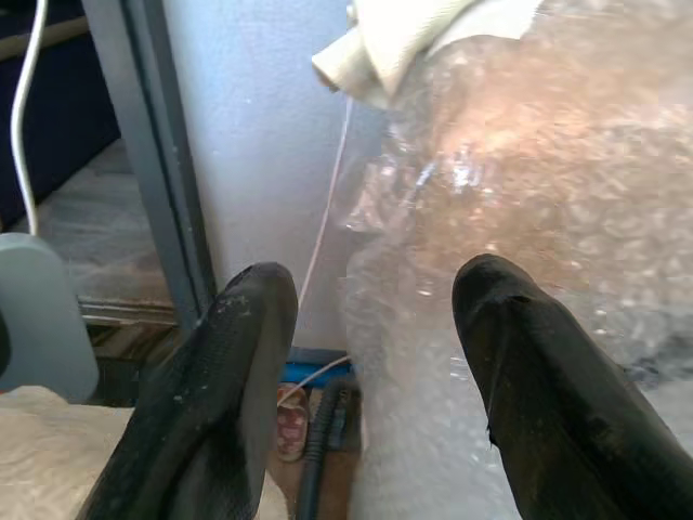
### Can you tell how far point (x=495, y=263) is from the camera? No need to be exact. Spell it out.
ten centimetres

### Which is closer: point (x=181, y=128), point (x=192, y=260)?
point (x=181, y=128)

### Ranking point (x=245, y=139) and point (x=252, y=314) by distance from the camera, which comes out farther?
point (x=245, y=139)

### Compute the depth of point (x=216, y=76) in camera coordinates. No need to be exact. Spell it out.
sixty-nine centimetres

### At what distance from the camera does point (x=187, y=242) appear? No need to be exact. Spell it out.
eighty-two centimetres

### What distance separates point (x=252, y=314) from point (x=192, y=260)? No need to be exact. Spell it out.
eighty-two centimetres

